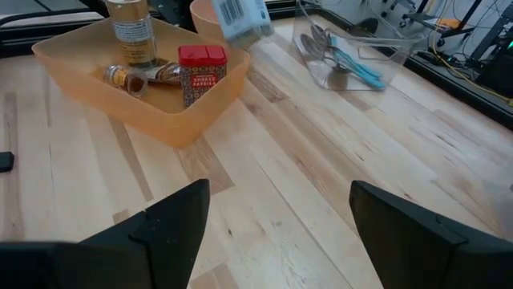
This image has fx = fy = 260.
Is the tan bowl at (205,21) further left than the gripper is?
yes
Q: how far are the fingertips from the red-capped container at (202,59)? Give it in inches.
~11.5 in
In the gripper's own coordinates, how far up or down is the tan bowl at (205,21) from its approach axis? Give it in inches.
up: 4.0 in
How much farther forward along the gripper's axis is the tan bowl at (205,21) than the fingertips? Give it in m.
~0.407 m
